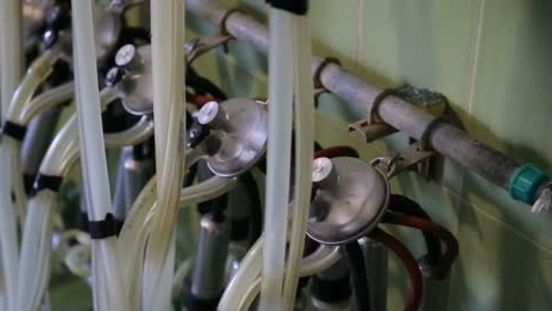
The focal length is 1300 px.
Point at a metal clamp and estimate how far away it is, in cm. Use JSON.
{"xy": [402, 160], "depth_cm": 163.7}
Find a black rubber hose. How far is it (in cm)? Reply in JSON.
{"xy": [360, 293], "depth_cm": 158.5}
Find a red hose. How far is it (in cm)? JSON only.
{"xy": [411, 296], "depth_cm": 157.1}
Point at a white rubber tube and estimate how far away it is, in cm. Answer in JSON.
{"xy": [15, 195], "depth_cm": 212.0}
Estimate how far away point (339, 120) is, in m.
1.855
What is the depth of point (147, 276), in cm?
173.4
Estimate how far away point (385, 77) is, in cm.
173.6
